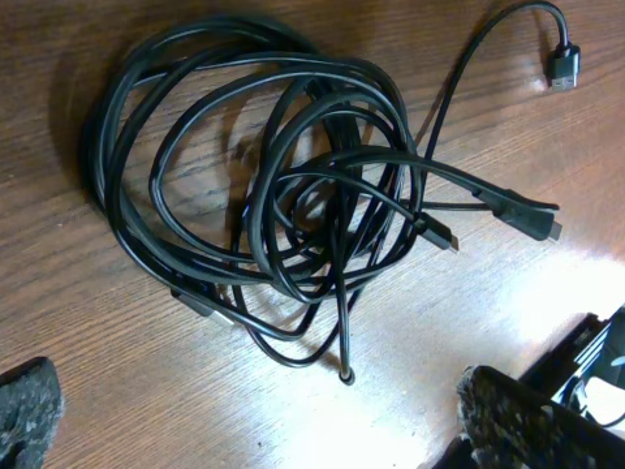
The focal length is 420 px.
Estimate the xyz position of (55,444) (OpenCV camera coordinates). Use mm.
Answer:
(-89, 73, 136)

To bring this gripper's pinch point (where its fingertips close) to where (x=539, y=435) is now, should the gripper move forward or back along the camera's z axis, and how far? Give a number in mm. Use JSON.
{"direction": "back", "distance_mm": 18}

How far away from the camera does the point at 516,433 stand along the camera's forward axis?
0.269 ft

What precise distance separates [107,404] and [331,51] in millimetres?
152

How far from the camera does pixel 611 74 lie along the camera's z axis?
1.098 ft

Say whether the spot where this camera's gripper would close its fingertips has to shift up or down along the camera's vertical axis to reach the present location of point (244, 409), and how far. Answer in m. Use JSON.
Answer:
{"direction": "down", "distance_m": 0.048}

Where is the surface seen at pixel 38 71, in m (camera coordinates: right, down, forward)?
(-0.069, -0.041, 0.099)

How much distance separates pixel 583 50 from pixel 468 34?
13.5 centimetres

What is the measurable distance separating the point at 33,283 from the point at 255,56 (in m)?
0.10

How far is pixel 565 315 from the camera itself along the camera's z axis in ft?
1.61

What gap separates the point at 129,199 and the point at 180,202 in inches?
0.81

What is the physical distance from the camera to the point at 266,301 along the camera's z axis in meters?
0.18

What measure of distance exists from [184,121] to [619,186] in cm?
47.1

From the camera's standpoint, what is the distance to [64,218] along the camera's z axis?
11.4 cm

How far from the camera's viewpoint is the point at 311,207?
0.17 metres

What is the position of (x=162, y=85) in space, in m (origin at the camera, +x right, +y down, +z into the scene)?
(-0.042, -0.042, 0.115)

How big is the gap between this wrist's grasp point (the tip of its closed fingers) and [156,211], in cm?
6.9

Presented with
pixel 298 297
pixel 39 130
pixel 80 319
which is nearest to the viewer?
pixel 39 130

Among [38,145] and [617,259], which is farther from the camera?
[617,259]

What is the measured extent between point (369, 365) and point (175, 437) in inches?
4.83

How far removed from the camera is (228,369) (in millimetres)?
179

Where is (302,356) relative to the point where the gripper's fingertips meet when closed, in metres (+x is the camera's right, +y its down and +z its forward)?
(0.005, 0.026, 0.115)

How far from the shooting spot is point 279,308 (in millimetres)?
186

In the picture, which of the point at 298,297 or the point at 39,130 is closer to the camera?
the point at 39,130

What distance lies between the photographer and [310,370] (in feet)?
0.71

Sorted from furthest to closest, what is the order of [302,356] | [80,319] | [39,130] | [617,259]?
[617,259], [302,356], [80,319], [39,130]

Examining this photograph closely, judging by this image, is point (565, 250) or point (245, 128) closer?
point (245, 128)
